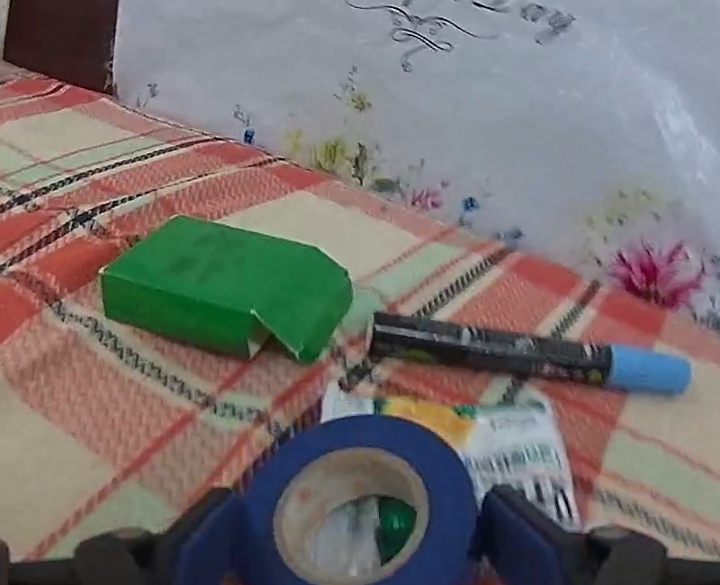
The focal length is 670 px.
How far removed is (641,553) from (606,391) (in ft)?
0.592

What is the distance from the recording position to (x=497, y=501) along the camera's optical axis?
12.3cm

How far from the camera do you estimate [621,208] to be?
1.146ft

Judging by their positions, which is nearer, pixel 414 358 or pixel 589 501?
pixel 589 501

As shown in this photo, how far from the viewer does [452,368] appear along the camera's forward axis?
24.9cm

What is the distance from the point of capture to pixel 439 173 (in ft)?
1.287

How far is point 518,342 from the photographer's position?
0.815ft

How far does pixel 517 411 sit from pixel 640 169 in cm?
20.5

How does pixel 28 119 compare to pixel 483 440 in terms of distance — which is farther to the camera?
pixel 28 119

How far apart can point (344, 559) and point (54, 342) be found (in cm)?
13.6

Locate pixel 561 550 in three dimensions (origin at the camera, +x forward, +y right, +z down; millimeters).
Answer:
(97, 32, 40)

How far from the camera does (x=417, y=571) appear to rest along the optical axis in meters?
0.117

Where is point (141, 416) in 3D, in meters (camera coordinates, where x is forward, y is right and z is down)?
(0.194, -0.066, 0.037)

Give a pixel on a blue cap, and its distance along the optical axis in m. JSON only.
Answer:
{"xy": [651, 370], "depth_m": 0.252}

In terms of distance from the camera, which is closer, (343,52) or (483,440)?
(483,440)

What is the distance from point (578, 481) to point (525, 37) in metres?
0.242

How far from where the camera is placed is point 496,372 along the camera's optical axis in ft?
0.822

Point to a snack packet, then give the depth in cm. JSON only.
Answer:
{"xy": [519, 447], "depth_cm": 18.0}

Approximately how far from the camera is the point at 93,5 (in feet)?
1.537

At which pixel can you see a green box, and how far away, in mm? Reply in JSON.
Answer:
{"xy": [218, 285], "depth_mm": 223}
